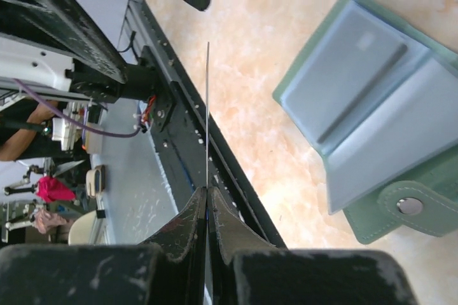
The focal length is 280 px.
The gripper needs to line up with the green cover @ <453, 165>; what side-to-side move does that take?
Right 0.127 m.
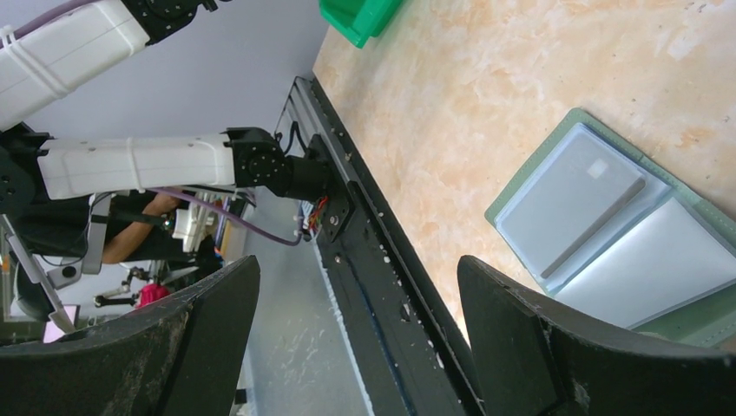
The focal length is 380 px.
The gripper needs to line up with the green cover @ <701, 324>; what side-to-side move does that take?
Right 0.170 m.
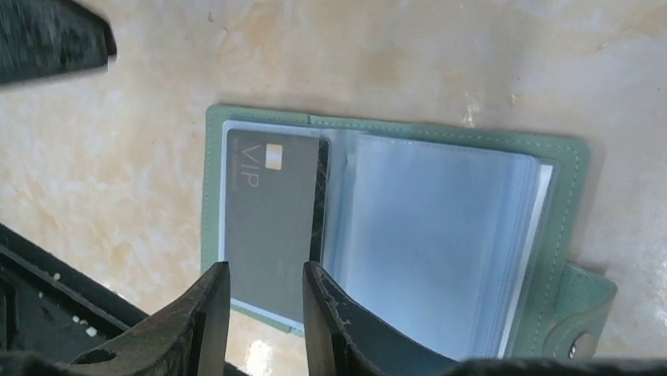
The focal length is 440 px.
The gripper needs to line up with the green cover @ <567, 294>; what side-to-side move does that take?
Right 0.102 m.
